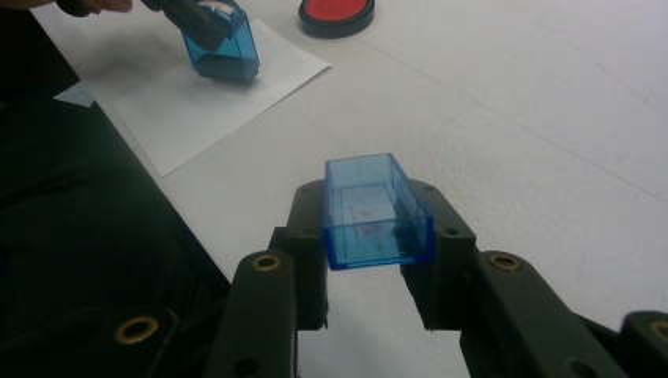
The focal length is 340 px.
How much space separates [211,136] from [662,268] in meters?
0.28

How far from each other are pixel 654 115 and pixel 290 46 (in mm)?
267

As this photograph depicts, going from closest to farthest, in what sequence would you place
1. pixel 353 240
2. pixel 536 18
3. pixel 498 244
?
1. pixel 353 240
2. pixel 498 244
3. pixel 536 18

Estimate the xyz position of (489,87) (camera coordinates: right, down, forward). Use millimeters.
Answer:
(112, -73, 246)

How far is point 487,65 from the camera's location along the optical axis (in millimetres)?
259

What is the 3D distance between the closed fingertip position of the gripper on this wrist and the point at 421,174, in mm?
111

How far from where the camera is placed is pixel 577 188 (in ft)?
0.64

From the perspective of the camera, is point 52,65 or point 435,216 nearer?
point 435,216

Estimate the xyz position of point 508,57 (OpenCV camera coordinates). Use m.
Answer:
(0.134, -0.100, 0.261)

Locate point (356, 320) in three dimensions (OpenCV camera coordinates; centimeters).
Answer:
(1.2, 6.6, 17.0)

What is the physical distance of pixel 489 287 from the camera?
0.06 meters

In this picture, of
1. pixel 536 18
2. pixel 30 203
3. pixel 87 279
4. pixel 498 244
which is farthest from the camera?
pixel 536 18

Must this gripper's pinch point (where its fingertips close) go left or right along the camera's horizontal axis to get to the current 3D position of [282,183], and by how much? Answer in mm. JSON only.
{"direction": "left", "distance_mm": 41}

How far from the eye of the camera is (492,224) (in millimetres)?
189

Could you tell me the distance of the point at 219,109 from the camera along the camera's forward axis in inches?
10.47

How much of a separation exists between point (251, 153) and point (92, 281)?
0.413 ft

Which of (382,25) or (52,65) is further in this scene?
(52,65)

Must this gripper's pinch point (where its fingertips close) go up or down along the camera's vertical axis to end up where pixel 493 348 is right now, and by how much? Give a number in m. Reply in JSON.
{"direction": "down", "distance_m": 0.022}

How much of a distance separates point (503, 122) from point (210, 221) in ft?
0.66

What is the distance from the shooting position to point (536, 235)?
0.18 meters

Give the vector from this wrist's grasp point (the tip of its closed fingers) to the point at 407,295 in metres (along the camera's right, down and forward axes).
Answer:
(0.029, 0.048, 0.061)

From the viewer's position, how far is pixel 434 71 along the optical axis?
0.859 feet

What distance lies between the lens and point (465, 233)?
0.245ft

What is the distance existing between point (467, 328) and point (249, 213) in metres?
0.16

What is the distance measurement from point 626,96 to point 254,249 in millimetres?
261

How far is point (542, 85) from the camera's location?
24.1cm
